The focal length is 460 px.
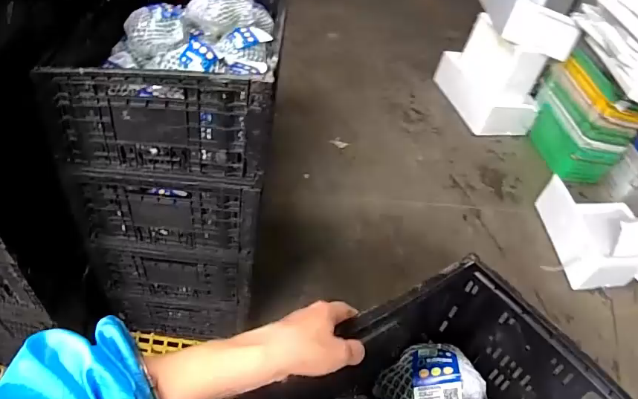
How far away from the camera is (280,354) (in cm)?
31.6

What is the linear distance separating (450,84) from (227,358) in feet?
10.46

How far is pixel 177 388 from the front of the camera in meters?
0.28

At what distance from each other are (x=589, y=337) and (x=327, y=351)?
231.4cm

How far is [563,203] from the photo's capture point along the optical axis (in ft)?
6.92

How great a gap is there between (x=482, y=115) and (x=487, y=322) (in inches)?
97.21

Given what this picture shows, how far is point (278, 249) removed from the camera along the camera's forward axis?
2.11 m

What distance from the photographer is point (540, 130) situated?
2800 mm

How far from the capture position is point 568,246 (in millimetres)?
2083

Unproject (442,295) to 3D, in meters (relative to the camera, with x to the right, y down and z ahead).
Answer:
(0.172, 0.131, 0.607)

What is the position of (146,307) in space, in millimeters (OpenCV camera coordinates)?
(-499, 304, 1229)

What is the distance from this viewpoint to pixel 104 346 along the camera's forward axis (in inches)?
10.29

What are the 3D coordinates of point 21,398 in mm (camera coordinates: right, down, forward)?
(-192, 123, 227)

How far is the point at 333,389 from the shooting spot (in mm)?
543

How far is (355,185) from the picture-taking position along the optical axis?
2.25 meters

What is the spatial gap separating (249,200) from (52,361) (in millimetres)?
620
